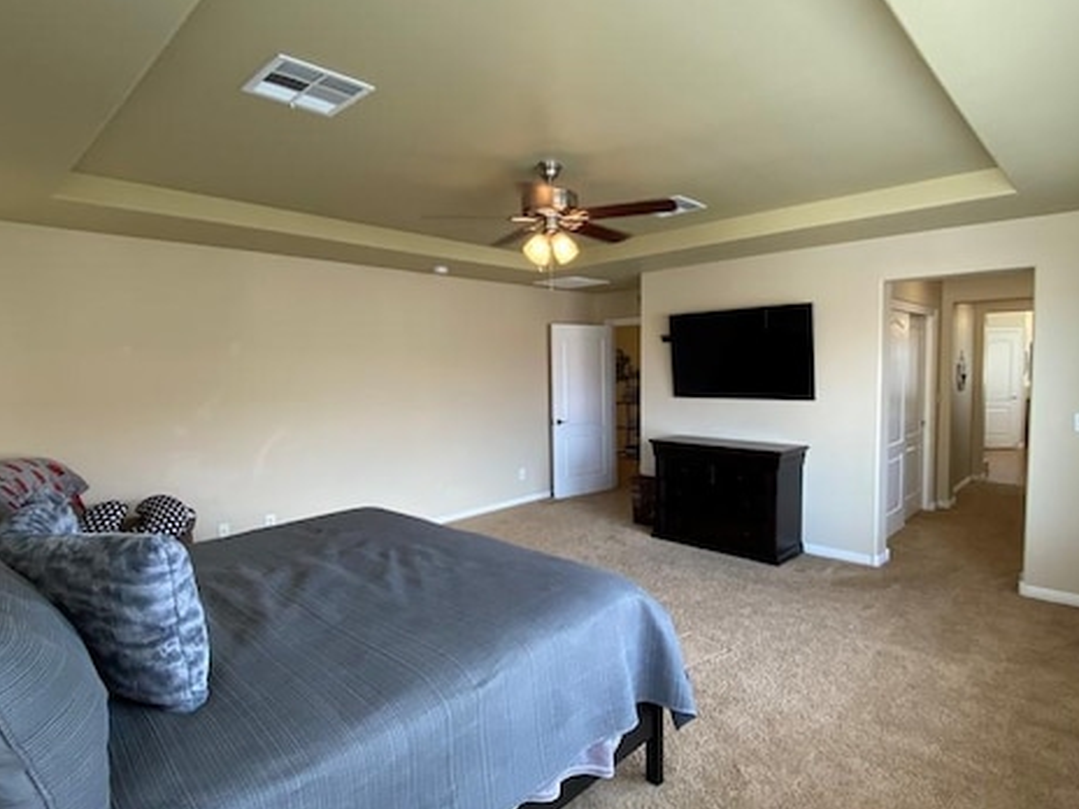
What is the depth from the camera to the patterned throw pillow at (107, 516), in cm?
376.9
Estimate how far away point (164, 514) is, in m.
3.93
